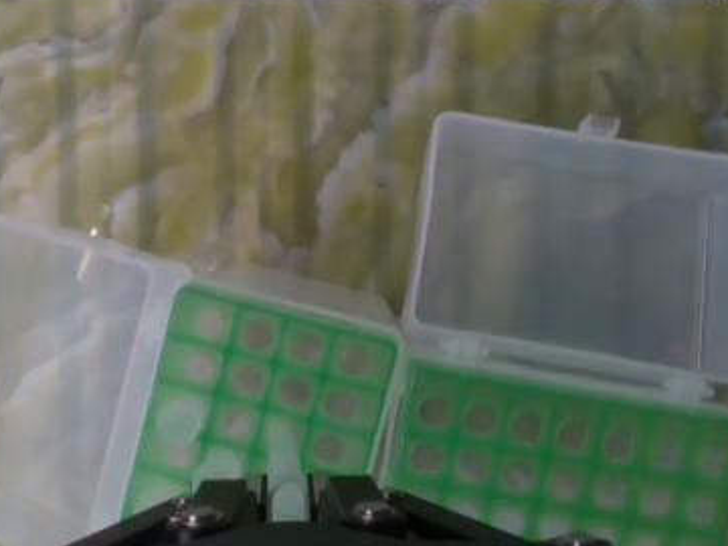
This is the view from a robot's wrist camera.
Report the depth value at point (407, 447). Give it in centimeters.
I'd say 33.6 centimeters.

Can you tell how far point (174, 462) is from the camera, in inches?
Somewhere near 12.9 inches.

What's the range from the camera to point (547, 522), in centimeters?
Around 34.1 centimeters.

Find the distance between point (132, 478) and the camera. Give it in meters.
Close to 0.329 meters.

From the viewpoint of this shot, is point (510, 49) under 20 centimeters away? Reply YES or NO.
NO.

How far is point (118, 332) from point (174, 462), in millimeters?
Around 147 millimeters.

